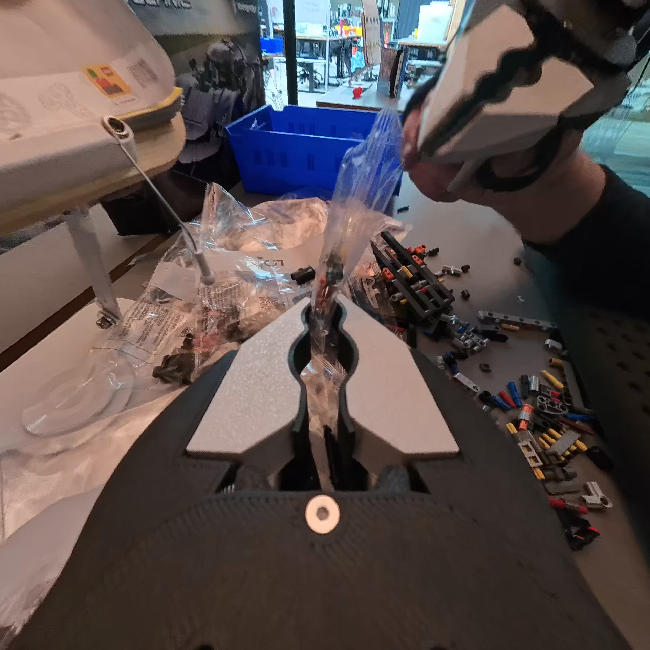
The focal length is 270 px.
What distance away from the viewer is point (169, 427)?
69mm

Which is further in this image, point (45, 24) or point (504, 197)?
point (504, 197)

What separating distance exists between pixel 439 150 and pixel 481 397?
0.202 meters

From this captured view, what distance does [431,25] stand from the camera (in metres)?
4.448

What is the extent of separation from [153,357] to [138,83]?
0.193 metres

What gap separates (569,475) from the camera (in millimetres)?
194

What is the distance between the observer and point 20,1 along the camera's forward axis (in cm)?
13.3

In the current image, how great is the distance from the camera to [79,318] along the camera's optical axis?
0.283 meters

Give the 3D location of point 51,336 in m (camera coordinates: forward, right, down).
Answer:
(0.266, -0.266, 0.011)

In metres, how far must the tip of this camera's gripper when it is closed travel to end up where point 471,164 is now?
0.107

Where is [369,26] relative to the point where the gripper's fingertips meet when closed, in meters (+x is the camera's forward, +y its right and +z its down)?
(1.408, 0.253, -1.690)

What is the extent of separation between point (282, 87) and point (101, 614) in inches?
211.52

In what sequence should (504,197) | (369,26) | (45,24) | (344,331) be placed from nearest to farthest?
(344,331), (45,24), (504,197), (369,26)

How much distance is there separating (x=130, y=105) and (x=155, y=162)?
0.029 m

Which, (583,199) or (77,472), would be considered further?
(583,199)

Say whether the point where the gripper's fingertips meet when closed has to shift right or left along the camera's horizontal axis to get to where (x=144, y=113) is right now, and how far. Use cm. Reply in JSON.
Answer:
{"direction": "left", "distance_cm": 10.8}

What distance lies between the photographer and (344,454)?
0.201 m

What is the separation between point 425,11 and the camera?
4.403 meters

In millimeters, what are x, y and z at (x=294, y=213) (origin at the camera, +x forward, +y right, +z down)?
(396, -45, -161)

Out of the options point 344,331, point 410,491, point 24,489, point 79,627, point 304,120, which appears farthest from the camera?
point 304,120

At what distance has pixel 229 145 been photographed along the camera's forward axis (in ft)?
1.615

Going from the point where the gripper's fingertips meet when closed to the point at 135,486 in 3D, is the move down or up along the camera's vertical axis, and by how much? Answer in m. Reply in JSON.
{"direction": "down", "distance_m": 0.049}

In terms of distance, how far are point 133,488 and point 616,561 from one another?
271 millimetres

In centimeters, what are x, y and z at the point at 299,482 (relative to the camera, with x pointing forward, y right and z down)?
(18.9, -1.8, 10.9)

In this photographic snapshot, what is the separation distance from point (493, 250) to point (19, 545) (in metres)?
0.550

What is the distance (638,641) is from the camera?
0.146 metres

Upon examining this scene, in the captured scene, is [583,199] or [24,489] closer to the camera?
[24,489]
